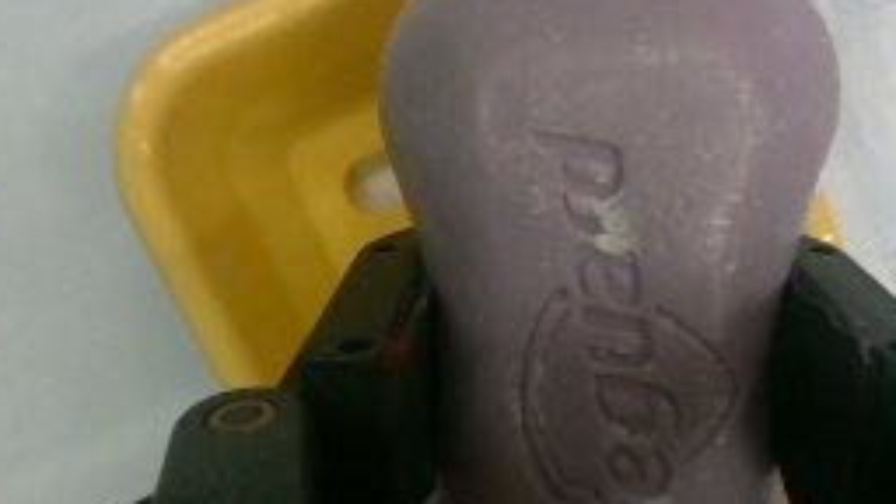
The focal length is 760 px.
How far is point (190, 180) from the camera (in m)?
0.108
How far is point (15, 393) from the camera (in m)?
0.143
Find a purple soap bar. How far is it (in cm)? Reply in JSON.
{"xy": [610, 85], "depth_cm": 7.3}
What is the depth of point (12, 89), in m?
0.135
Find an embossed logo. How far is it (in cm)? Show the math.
Position in the image: (624, 386)
Opposite edges: (521, 387), (734, 400)
Span in the image = sqrt((734 - 521)^2 + (400 - 387)^2) = 213 px
True span ≈ 2.3 cm
Depth = focal length * true span / span in the image = 760 * 2.3 / 213 = 8.2 cm
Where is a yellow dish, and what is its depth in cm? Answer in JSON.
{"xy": [250, 134], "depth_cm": 12.1}
